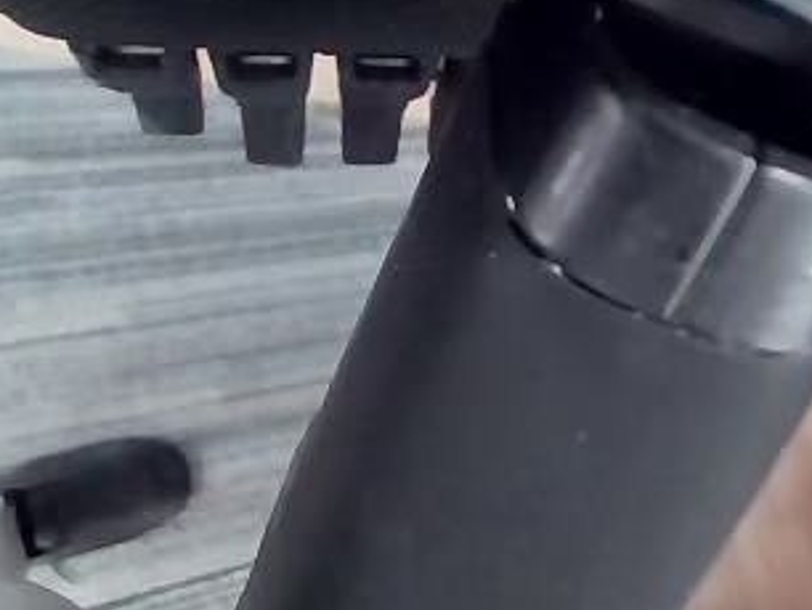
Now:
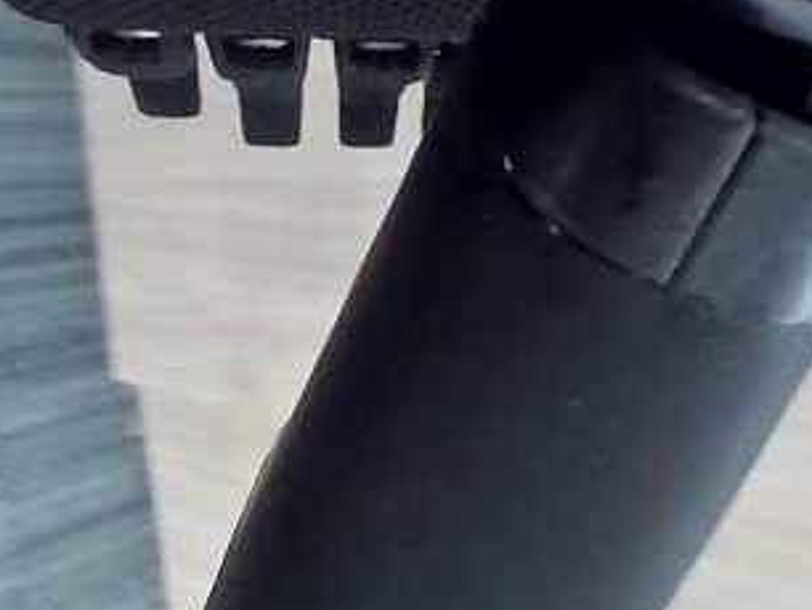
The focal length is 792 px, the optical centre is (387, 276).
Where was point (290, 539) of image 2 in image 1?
on the gripper
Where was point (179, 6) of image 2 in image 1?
on the gripper
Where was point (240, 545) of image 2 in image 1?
on the gripper
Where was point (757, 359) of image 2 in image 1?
on the gripper
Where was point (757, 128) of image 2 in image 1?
on the gripper
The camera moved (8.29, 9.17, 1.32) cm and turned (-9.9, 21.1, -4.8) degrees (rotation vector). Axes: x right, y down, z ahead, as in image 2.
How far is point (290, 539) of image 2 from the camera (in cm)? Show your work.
In image 1: it moves with the camera, so can't triangulate
Depth by eye ≈ 6.1 cm
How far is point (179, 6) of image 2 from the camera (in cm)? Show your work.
In image 1: it moves with the camera, so can't triangulate
Depth by eye ≈ 8.4 cm
